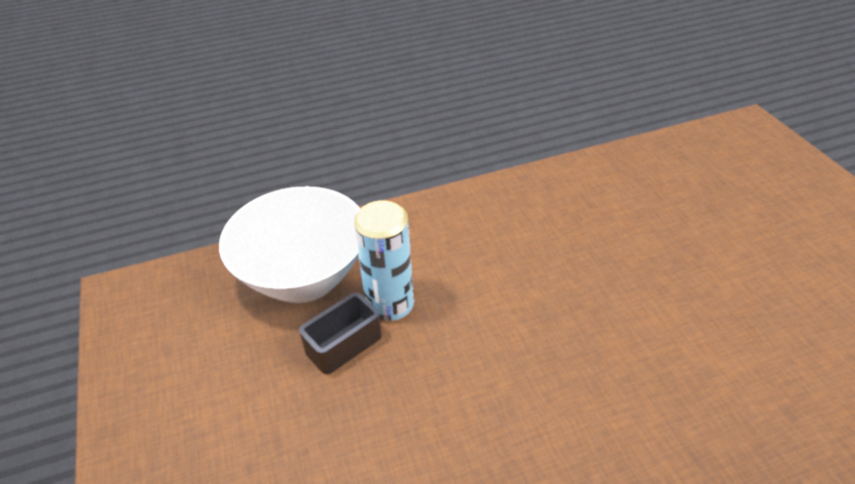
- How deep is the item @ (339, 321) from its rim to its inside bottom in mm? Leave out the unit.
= 33
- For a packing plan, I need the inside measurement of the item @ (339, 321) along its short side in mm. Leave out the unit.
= 34
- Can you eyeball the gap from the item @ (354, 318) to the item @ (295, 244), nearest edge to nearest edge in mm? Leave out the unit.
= 21
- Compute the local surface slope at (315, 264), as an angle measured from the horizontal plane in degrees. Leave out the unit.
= 0
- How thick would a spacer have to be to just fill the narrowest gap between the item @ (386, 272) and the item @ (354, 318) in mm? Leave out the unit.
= 5
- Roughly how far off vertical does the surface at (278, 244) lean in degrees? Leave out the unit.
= 35
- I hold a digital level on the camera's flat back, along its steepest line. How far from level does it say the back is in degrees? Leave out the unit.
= 46
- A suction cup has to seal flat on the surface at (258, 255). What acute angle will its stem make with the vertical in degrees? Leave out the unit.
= 57
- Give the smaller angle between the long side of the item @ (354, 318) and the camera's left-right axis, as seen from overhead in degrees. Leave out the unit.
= 41
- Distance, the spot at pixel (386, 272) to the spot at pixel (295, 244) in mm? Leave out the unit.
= 182
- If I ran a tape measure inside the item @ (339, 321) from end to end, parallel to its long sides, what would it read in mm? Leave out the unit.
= 67
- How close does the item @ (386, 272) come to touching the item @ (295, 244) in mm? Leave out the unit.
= 8
